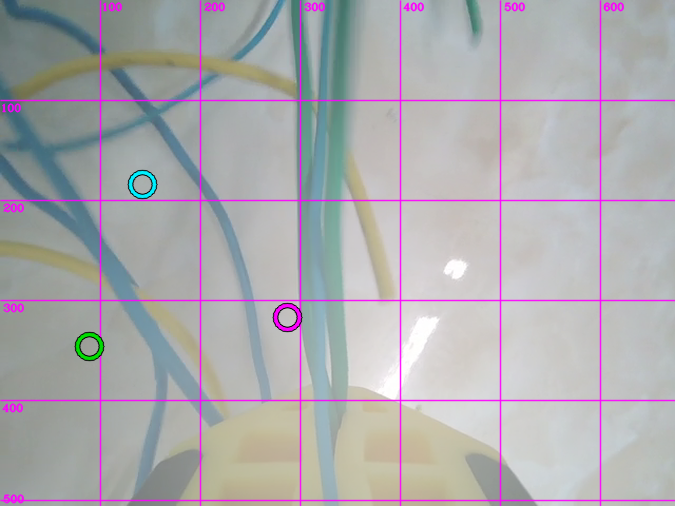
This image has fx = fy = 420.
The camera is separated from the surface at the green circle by 10.6 cm.
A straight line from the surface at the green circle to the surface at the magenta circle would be 5.1 cm long.
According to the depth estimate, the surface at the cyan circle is 10.9 cm from the camera.
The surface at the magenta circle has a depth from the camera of 11.7 cm.
